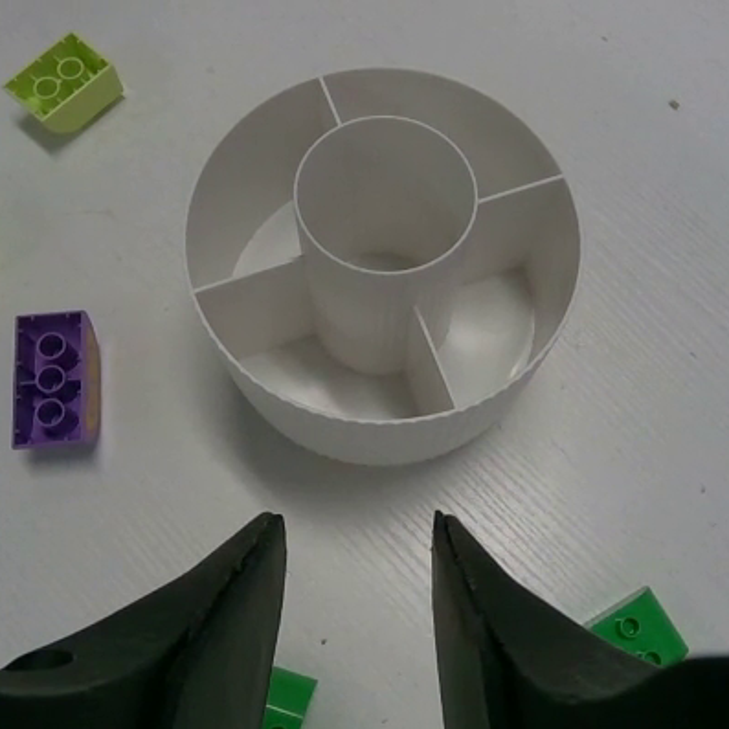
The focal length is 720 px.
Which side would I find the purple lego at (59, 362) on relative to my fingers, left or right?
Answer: Left
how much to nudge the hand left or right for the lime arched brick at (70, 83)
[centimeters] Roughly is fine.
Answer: 16 centimeters to the left
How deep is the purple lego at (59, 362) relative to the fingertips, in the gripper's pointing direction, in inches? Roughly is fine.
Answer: About 6 inches
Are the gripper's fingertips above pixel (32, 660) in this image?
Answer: Yes
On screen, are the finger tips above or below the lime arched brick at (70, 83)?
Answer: Below
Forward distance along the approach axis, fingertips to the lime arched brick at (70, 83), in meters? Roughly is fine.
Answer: About 0.29 meters
